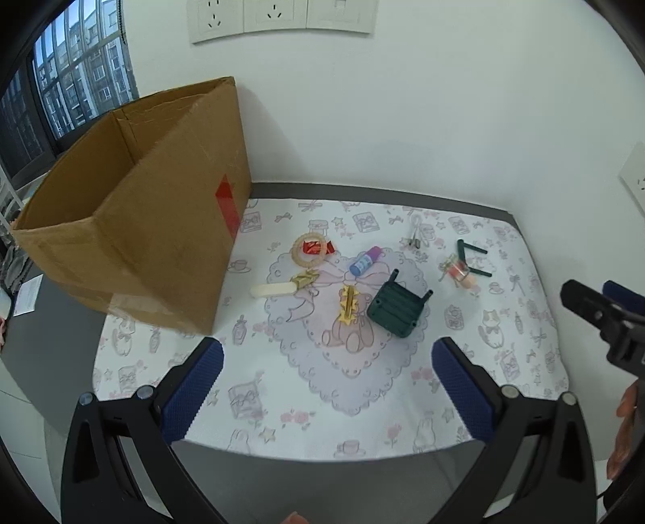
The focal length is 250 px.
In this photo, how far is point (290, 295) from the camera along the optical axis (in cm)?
33.0

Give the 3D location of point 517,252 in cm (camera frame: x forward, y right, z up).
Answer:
(40.4, 39.4, 3.0)

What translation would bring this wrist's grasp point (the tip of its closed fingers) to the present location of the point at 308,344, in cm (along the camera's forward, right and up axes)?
(16.6, -2.5, -6.2)

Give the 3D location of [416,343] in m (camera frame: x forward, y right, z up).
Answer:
(0.303, 0.117, -0.102)

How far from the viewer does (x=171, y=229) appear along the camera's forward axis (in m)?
0.188

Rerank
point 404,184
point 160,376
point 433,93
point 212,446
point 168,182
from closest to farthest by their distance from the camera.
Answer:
point 168,182 < point 212,446 < point 160,376 < point 433,93 < point 404,184

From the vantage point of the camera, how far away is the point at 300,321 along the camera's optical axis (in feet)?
1.025

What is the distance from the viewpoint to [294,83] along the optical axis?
0.287 m

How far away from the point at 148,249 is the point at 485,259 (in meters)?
0.485

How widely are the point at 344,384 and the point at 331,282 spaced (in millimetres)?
141

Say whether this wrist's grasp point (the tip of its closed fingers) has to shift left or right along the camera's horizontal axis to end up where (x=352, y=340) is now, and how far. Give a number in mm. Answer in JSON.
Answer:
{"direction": "right", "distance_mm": 30}

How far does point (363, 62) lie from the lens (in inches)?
10.02

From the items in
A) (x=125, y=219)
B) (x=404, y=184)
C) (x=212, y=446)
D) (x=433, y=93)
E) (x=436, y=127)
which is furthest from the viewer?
(x=404, y=184)

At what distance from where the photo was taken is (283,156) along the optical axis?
40.5cm

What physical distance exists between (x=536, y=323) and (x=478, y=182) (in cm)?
30.2

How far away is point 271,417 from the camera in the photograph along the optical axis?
0.244m

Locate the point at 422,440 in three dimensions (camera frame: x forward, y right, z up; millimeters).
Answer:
(233, 115, -213)

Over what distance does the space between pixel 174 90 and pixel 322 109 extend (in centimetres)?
24.6

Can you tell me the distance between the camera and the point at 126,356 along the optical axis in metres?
0.255

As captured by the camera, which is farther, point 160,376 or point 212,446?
point 160,376

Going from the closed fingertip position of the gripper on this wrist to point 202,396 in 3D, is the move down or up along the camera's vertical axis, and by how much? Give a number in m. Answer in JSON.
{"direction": "down", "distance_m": 0.019}

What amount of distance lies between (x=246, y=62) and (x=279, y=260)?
307 mm

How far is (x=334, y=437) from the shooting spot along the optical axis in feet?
0.774

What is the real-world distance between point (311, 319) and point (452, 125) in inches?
14.98

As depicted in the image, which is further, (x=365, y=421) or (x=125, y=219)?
(x=365, y=421)

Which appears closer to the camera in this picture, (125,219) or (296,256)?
(125,219)

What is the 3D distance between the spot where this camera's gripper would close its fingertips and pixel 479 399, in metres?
0.085
